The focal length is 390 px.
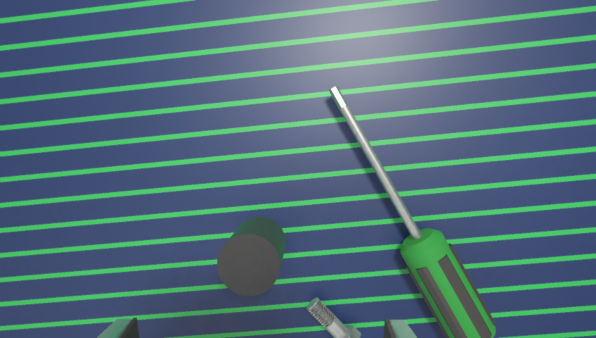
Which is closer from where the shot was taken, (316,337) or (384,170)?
(384,170)

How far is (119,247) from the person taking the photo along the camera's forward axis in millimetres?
199

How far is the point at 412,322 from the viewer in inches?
7.73

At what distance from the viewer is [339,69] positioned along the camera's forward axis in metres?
0.19

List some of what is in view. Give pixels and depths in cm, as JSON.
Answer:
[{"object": "cylinder", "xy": [252, 256], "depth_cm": 16.1}, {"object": "screwdriver", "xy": [431, 258], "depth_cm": 17.1}, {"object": "bolt", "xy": [331, 321], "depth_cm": 18.8}]

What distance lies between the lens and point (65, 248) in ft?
0.66

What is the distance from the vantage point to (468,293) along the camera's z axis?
0.17m

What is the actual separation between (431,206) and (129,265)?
0.514 feet

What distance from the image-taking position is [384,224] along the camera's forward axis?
193 millimetres

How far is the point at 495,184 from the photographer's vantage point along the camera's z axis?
0.19m

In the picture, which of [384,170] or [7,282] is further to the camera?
[7,282]

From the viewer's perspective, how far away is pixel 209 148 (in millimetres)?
193

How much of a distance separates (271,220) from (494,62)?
0.13 m

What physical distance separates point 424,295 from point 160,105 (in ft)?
0.52

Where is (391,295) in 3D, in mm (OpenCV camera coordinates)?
(47, 64, 196)

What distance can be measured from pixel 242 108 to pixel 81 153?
8.6 cm

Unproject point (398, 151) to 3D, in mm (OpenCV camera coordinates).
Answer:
(49, -8, 190)
